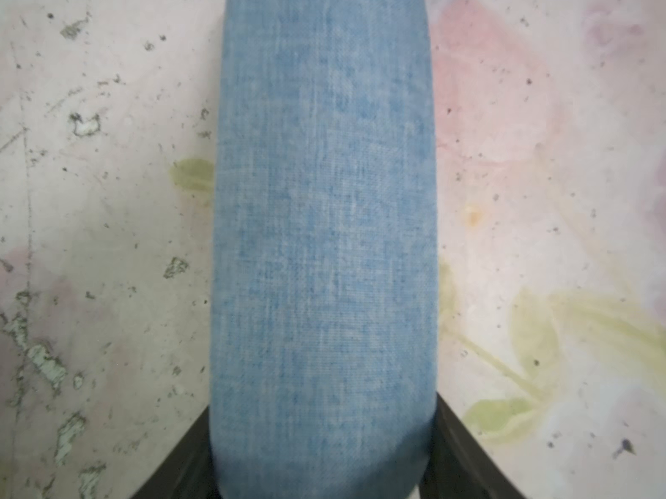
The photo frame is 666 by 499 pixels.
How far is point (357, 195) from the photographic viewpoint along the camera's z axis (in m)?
0.07

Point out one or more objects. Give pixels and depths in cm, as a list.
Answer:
- case [322, 215]: 6.9 cm

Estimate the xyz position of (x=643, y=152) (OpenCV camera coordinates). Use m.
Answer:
(0.117, -0.034, 0.110)

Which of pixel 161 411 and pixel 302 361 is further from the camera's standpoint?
pixel 161 411

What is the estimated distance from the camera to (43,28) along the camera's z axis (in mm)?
109

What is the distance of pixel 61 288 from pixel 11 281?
0.064 feet

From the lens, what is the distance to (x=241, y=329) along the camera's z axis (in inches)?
2.69

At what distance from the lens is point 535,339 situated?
0.11m

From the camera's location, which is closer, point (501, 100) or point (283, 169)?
point (283, 169)

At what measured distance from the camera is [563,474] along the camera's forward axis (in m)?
0.10

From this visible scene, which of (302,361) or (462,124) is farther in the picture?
(462,124)

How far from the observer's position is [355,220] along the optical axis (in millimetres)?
70

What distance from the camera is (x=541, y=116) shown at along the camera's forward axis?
0.362 feet

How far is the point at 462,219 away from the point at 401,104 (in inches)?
1.96

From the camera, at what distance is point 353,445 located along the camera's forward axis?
2.70 inches

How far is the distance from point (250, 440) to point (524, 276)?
0.340ft

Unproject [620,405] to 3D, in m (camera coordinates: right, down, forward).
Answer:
(0.102, 0.052, 0.106)

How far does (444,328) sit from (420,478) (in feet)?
0.15
